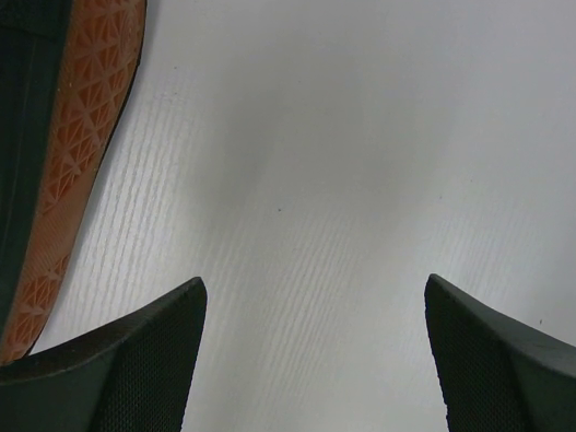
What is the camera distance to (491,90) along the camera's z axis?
0.287m

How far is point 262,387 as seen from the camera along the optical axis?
0.959 feet

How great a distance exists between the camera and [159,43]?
0.248 meters

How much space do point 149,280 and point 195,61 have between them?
0.436 feet

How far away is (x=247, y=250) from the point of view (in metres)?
0.275

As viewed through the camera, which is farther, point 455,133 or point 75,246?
point 455,133

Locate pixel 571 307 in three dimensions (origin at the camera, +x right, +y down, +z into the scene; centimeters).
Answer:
(23.1, 7.5, 33.1)

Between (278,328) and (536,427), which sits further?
(278,328)

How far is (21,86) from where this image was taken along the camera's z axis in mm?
162

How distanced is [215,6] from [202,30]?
0.61 inches

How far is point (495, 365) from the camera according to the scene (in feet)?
0.275

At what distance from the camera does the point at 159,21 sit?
246mm

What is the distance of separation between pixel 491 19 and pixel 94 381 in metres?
0.309

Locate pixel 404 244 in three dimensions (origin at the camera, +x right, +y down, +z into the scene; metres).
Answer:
(0.082, 0.020, 0.294)

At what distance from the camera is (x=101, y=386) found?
80mm

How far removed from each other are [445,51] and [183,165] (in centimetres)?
18.3

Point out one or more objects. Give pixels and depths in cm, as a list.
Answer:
- orange patterned sole [75, 131]: 18.9 cm

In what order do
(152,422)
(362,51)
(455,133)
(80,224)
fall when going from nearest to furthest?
1. (152,422)
2. (80,224)
3. (362,51)
4. (455,133)
